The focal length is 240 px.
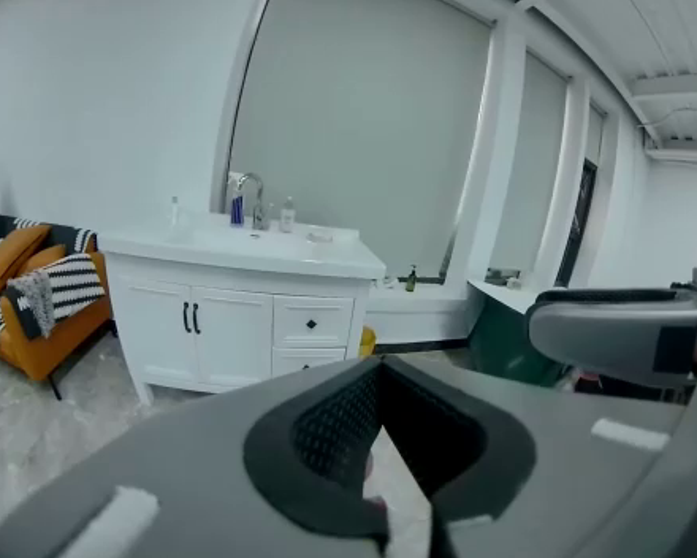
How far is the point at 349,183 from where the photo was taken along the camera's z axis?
4.450 feet

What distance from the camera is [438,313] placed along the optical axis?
159.4cm

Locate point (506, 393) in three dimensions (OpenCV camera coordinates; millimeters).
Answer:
(52, 41, 69)

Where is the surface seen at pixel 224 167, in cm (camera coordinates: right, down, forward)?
(-69.7, -58.7, 116.9)

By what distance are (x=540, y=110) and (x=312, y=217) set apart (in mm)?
2127

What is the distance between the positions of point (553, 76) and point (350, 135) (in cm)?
209.0

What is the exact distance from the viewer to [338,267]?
31.61 inches

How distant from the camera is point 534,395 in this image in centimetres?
6.3

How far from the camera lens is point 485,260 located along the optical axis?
1.53 metres

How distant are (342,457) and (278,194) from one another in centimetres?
139.4

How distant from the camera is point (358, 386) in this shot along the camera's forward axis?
0.09 m

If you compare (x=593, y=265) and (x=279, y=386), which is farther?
(x=593, y=265)

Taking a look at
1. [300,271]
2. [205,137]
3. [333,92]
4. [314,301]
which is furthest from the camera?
[333,92]

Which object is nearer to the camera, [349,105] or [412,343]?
[349,105]

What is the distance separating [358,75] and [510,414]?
5.349 ft

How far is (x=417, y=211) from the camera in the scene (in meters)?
1.51

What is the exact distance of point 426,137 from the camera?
1327mm

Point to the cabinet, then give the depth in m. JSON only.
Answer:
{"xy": [230, 316], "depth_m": 0.837}
